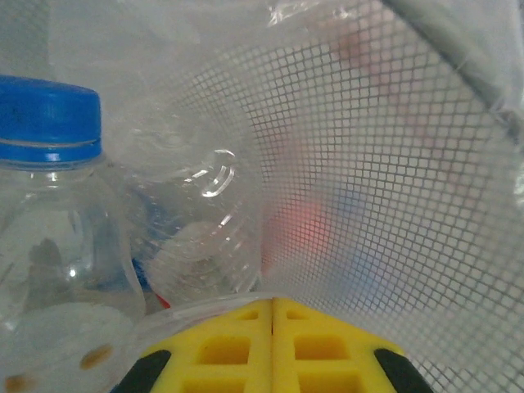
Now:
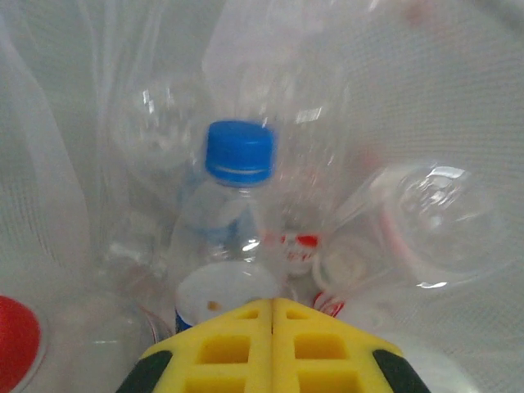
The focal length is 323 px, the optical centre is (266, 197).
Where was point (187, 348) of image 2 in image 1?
on the gripper
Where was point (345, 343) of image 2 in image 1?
on the gripper
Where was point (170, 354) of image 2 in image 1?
on the gripper
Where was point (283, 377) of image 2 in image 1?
on the gripper
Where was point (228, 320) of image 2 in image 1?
on the gripper
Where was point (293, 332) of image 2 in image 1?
on the gripper
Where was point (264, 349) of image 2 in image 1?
on the gripper
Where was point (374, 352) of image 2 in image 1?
on the gripper
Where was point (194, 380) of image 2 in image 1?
on the gripper
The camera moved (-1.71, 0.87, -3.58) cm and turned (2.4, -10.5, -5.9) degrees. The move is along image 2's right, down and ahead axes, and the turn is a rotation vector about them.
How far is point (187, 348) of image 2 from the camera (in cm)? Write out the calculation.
Same point in image 1: it moves with the camera, so can't triangulate
Depth by eye ≈ 6.5 cm
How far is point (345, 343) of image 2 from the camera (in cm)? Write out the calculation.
Same point in image 1: it moves with the camera, so can't triangulate
Depth by eye ≈ 6.6 cm
